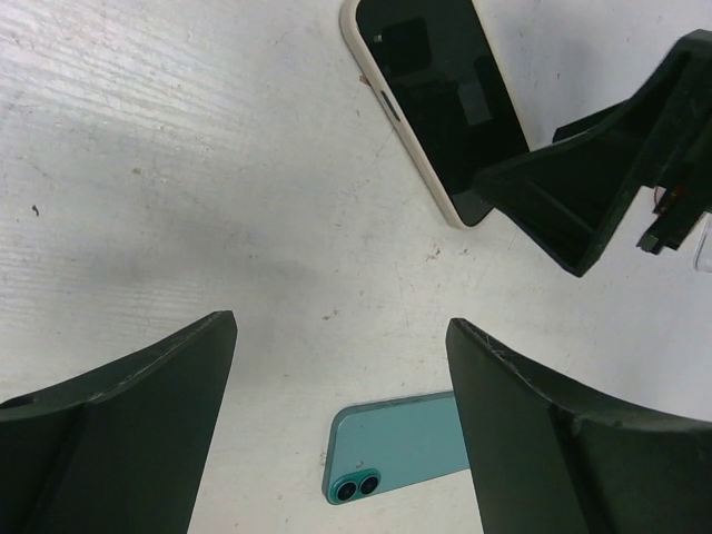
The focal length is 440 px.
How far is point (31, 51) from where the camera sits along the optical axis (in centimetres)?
16.1

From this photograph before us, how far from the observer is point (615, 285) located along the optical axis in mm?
399

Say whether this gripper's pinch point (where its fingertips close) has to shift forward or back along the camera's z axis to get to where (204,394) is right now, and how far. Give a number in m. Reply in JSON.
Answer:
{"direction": "back", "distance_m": 0.028}

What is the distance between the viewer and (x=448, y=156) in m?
0.252

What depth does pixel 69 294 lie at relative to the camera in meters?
0.188

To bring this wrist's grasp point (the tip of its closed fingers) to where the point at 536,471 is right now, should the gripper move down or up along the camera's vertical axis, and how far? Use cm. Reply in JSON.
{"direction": "down", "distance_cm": 1.8}

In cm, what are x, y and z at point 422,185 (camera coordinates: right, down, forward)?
(4.1, -5.2, 26.3)

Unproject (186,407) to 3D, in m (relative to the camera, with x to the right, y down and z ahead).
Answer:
(-0.042, 0.034, 0.109)

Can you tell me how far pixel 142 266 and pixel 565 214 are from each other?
20.4 cm

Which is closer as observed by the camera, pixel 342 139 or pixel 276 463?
pixel 342 139

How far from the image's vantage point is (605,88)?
320 millimetres

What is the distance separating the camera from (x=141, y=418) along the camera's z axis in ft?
0.285

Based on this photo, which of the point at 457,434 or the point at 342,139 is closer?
the point at 342,139

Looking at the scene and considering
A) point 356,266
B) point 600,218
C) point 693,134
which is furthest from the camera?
point 356,266

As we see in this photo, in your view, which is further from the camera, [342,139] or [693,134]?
[342,139]

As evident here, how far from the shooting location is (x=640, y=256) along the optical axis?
40.5 cm

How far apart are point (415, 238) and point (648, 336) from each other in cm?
34.2

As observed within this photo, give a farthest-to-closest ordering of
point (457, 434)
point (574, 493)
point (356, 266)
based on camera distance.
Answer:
point (457, 434) → point (356, 266) → point (574, 493)

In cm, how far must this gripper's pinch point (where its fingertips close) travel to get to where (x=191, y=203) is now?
10.1

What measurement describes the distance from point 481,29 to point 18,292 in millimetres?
263

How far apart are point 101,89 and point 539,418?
0.635 feet

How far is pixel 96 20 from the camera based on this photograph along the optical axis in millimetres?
167

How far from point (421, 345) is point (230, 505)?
0.154 metres

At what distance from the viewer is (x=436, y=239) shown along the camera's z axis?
28.0 cm

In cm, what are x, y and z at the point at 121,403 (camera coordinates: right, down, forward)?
(-4.3, 2.4, 8.0)

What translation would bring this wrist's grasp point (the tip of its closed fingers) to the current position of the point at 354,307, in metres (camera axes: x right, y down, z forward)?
(0.005, 0.004, 0.114)

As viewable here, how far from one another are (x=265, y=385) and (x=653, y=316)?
1.363 feet
